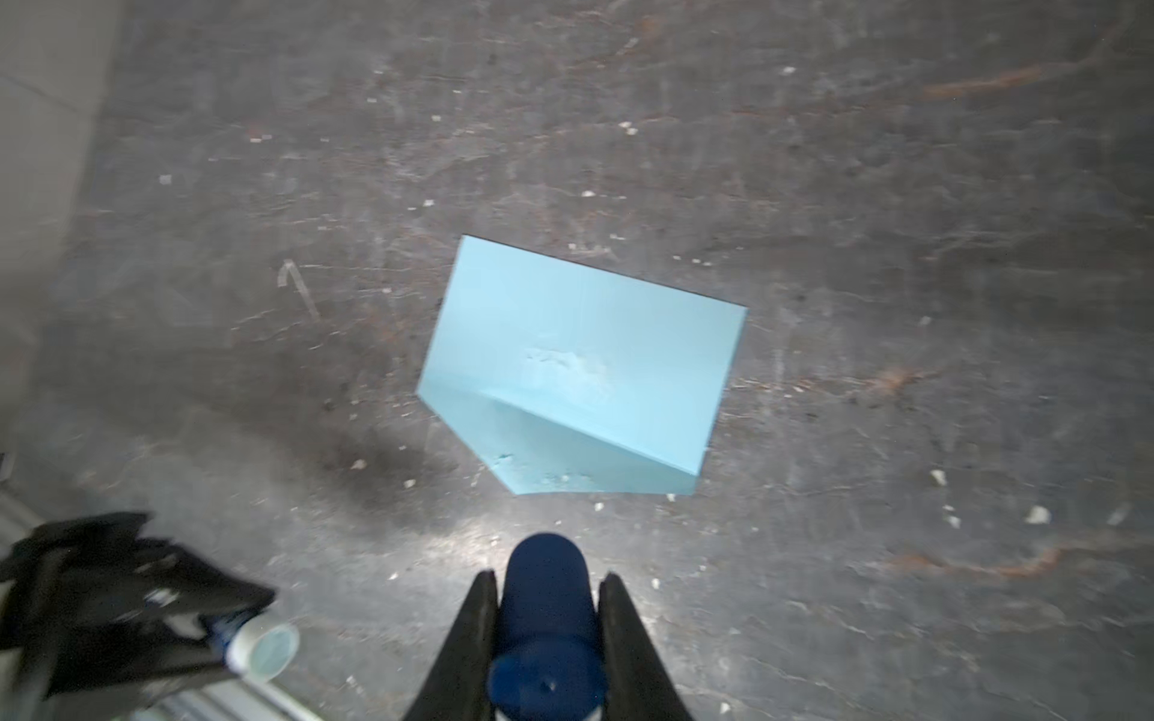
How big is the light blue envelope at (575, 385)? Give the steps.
Actual size ≈ 21.9 cm
Endpoints: (430, 348), (713, 421)
Size in the image = sqrt((713 - 430)^2 + (421 - 348)^2) = 292 px
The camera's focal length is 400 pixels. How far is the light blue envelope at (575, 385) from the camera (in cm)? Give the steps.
Distance = focal length * actual size / size in the image = 400 * 21.9 / 292 = 30.0 cm
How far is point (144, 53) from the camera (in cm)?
46.1
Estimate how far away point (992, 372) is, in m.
0.23
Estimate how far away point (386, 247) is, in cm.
35.1
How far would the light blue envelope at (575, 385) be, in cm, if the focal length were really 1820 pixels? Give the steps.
Distance = focal length * actual size / size in the image = 1820 * 21.9 / 292 = 136.5 cm
